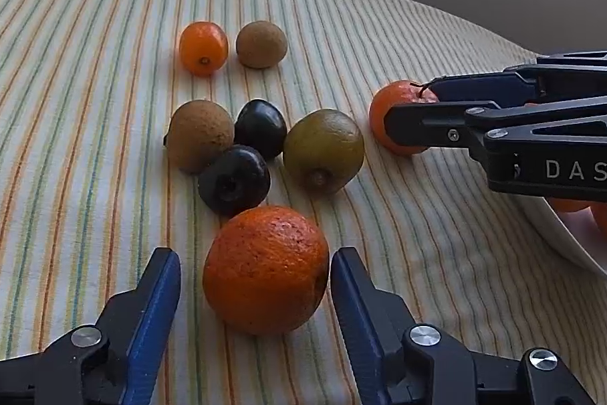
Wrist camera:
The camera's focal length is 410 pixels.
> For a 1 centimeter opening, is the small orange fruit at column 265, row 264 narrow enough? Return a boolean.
false
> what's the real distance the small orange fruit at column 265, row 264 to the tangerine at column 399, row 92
About 12.2 centimeters apart.
